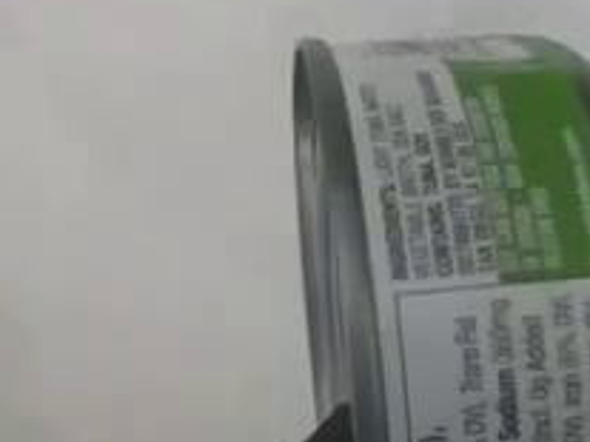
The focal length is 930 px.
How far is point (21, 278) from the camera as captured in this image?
0.961 ft

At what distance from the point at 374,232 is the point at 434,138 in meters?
0.01

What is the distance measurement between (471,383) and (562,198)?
0.068ft

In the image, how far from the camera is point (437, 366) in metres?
0.08

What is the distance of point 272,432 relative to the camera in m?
0.29

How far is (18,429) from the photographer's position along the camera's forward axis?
1.017ft

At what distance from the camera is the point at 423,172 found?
90 millimetres

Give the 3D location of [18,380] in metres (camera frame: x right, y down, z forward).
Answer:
(-0.084, 0.051, 0.304)

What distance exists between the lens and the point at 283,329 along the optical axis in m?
0.28

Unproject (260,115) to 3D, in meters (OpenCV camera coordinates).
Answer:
(-0.008, -0.029, 0.263)

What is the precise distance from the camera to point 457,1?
24.3 centimetres

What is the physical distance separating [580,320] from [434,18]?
173 millimetres

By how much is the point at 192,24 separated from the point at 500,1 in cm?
8.2

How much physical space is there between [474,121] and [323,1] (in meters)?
0.16

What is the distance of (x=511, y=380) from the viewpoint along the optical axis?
8.3 centimetres

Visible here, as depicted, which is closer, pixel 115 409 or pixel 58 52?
pixel 58 52

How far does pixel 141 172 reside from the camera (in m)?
0.28

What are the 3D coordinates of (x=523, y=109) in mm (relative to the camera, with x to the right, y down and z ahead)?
(24, -12, 95)
